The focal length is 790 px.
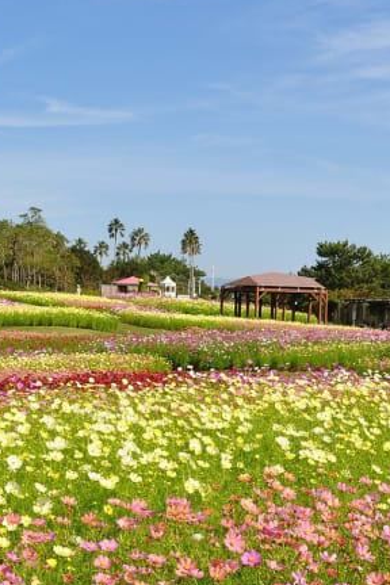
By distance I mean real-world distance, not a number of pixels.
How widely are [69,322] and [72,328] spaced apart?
1.25 m

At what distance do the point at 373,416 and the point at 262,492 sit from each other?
3.61 m

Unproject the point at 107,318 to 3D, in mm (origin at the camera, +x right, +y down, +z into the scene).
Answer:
(-3535, 1114, 32211)

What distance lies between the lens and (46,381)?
42.5 ft

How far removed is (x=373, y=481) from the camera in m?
6.22

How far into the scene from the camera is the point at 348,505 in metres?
5.59

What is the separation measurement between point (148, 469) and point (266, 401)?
132 inches

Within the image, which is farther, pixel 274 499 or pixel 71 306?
pixel 71 306

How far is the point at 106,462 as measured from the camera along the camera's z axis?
6.37 m

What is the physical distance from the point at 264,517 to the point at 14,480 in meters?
2.19

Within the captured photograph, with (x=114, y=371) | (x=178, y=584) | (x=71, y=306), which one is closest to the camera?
(x=178, y=584)

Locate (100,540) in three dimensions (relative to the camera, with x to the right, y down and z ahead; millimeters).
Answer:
(-586, 1543, 4753)

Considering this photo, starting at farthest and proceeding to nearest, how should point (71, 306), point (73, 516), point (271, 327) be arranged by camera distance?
point (71, 306)
point (271, 327)
point (73, 516)

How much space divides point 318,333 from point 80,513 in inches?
834

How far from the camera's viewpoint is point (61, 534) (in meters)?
4.88

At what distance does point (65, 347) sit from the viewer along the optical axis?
22.3 meters

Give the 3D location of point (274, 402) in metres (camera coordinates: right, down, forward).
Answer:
(0.95, 1.33, 9.46)

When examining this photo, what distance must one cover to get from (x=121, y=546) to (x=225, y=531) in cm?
75

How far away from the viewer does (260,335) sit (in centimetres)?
2380

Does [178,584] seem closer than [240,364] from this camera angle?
Yes

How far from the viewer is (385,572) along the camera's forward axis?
175 inches

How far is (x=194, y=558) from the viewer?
4477mm

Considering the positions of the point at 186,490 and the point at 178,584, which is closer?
the point at 178,584
